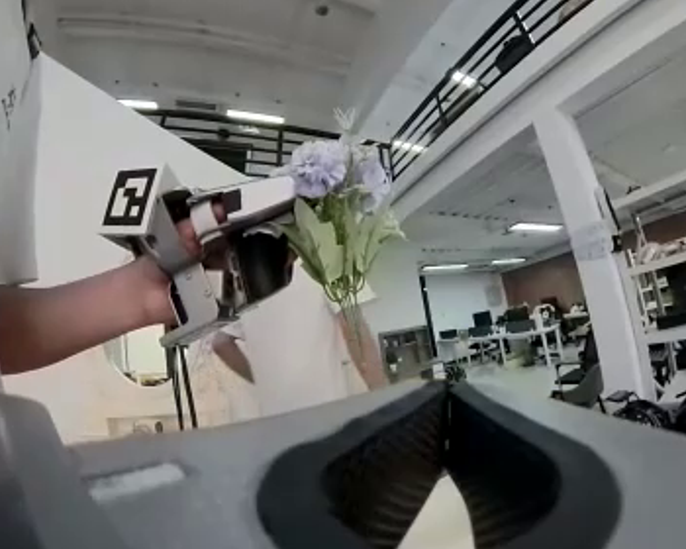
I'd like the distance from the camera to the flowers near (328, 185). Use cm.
22.8 cm
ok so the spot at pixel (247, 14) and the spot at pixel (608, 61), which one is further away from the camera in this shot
the spot at pixel (247, 14)
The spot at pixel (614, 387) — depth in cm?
121.7 cm
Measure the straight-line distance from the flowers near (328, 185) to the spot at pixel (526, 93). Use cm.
226.8 cm
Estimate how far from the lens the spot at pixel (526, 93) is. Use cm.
161.9 cm
